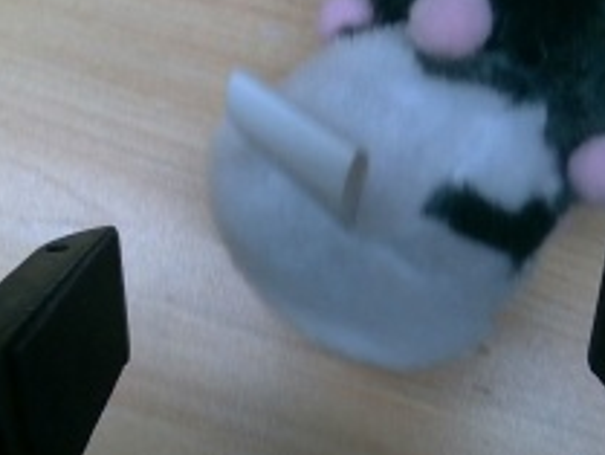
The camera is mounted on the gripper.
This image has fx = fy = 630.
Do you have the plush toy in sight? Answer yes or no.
yes
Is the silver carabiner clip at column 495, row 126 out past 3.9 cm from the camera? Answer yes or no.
not in this picture
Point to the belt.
no belt in view
